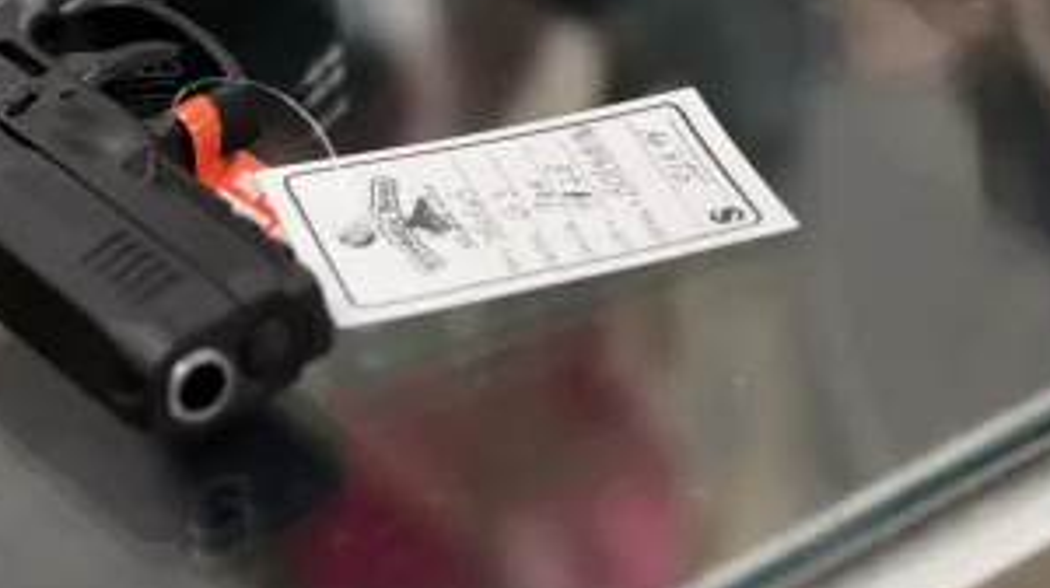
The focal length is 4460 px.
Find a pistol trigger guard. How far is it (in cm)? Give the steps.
Position in the image: (138, 54)
Edges: (50, 40), (239, 71)
Span in the image = sqrt((239 - 50)**2 + (71 - 40)**2) = 192 px
Physical span ~ 4.4 cm
Depth = focal length * physical span / span in the image = 4460 * 4.4 / 192 = 102.2 cm
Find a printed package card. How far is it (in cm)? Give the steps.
Position in the image: (523, 204)
Edges: (292, 239), (754, 176)
Span in the image = sqrt((754 - 292)**2 + (239 - 176)**2) = 466 px
Physical span ~ 10.5 cm
Depth = focal length * physical span / span in the image = 4460 * 10.5 / 466 = 100.5 cm
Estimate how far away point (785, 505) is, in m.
0.92
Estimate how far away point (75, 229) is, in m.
0.94
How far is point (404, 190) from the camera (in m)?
1.01
